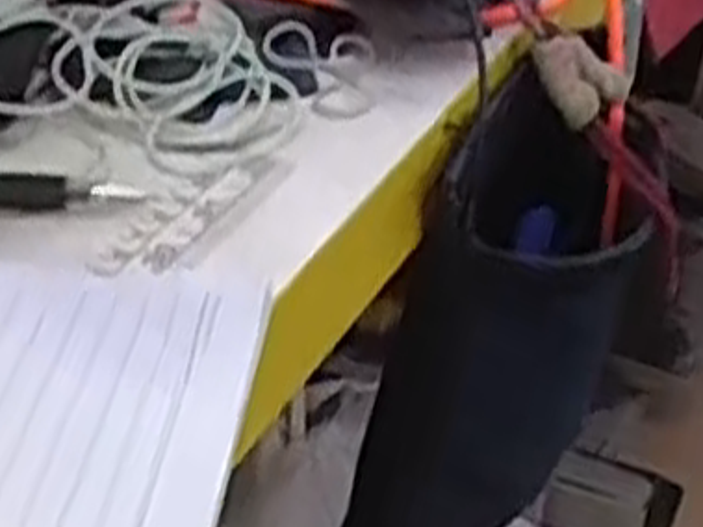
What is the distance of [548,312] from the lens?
18.94 inches

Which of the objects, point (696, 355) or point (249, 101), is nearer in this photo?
point (249, 101)

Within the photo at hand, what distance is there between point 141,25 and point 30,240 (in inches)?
4.38

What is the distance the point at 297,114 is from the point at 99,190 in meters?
0.074

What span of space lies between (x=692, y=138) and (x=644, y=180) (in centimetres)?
98.1

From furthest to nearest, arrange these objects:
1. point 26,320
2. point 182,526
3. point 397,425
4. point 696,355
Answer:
1. point 696,355
2. point 397,425
3. point 26,320
4. point 182,526

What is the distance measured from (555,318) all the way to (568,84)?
0.260 ft

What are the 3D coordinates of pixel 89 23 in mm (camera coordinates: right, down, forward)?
(-84, -77, 471)

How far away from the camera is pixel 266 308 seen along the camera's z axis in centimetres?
36.6

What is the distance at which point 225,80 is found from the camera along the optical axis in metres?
0.455

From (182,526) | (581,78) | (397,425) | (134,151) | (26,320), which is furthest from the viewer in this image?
(397,425)

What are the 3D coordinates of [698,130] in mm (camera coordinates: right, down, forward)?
(347, -133, 1422)

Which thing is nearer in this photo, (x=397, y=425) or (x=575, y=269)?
(x=575, y=269)

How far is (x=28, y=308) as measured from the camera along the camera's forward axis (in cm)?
36.9

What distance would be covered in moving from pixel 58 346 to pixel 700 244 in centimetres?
107.3

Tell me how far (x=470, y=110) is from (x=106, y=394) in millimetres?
162

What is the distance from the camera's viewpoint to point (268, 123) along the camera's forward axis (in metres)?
0.447

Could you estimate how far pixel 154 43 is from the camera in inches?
18.30

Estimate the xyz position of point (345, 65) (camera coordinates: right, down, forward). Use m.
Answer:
(-0.002, -0.064, 0.467)

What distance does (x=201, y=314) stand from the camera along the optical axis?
36.2cm

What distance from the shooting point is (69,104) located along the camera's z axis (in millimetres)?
441

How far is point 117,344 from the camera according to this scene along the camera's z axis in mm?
358

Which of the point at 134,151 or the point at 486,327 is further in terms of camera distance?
the point at 486,327
